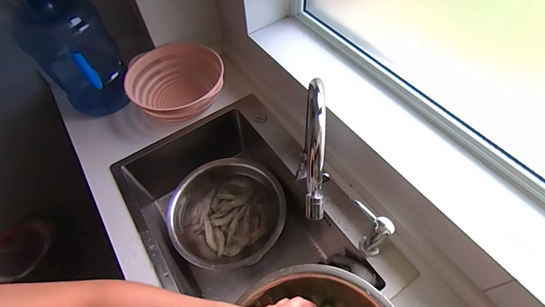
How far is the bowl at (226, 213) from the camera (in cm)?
88.2
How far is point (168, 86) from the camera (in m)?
0.84
